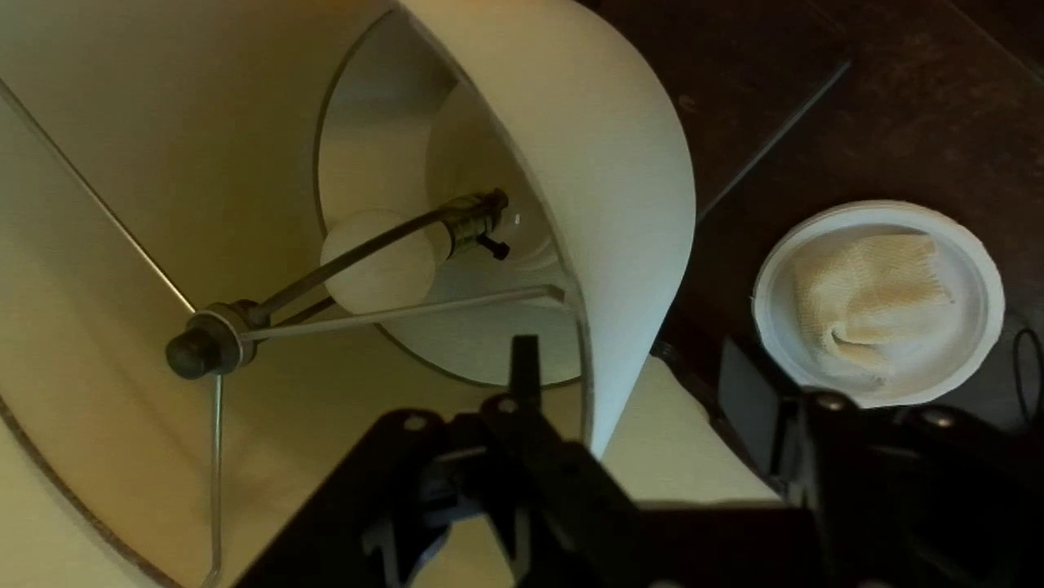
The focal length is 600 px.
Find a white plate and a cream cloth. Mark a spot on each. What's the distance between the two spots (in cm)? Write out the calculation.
White plate: pixel (936, 362), depth ≈ 70.4 cm
Cream cloth: pixel (871, 296), depth ≈ 68.4 cm
Difference across the image ≈ 11.7 cm
Depth difference = 70.4 - 68.4 = 2.0 cm
Distance = √(difference across the image² + depth difference²) = √(11.7² + 2.0²) = 11.9 cm
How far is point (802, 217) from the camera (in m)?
0.73
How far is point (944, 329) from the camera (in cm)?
68.4
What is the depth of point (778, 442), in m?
0.13
